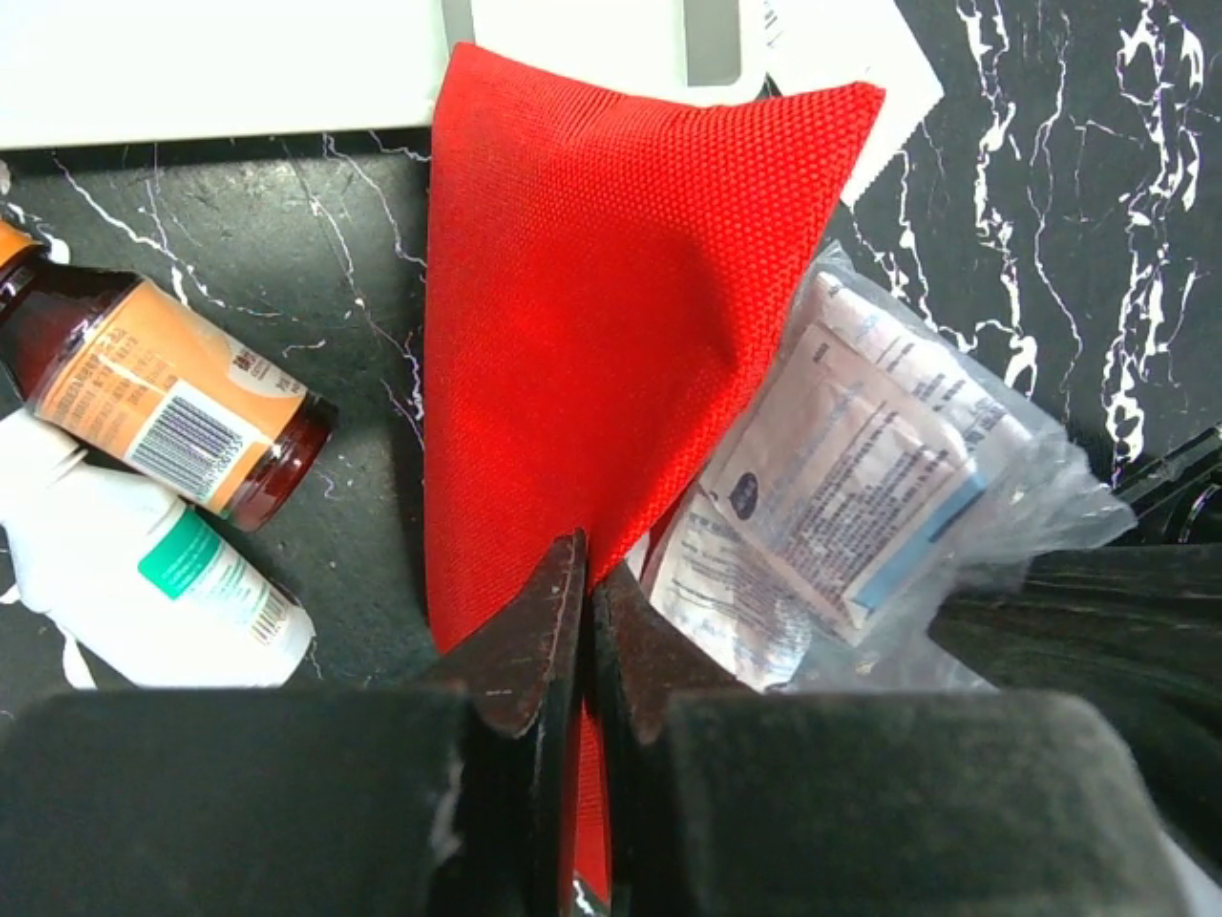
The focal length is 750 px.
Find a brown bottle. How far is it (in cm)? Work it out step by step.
Location: (163, 392)
Edge pixels: (99, 450), (179, 302)
Apparent span = sqrt((179 - 99)^2 + (450 - 302)^2) = 168 px
Actual span: about 4.2 cm
Distance = focal length * actual span / apparent span = 750 * 4.2 / 168 = 18.8 cm
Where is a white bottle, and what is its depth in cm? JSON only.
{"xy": [144, 574], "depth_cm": 19.3}
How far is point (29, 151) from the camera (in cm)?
19.4
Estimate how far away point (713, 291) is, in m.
0.108
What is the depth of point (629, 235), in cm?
11.8
